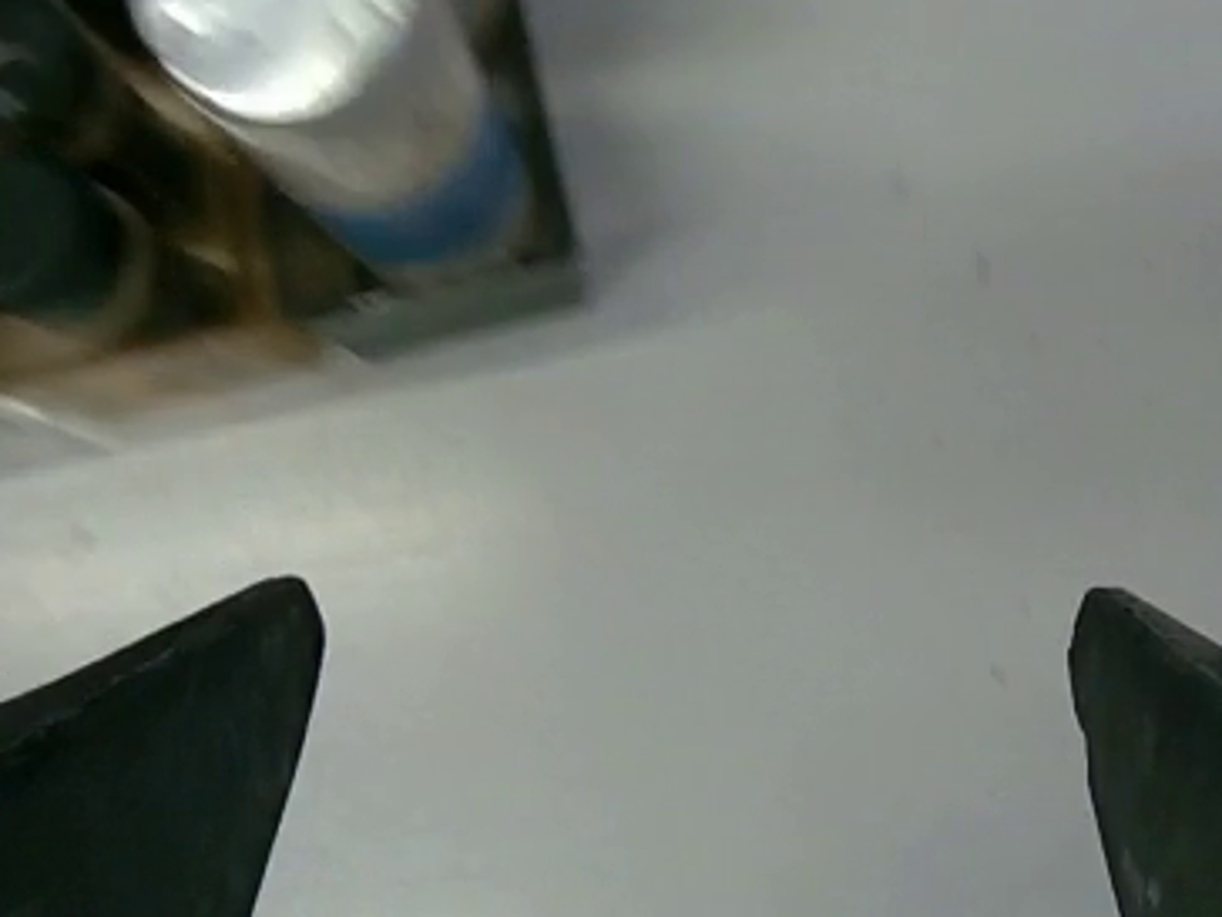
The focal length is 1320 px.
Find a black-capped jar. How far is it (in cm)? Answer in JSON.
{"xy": [31, 243], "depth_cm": 29.9}
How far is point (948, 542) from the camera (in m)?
0.39
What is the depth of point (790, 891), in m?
0.38
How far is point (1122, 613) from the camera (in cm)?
13.4
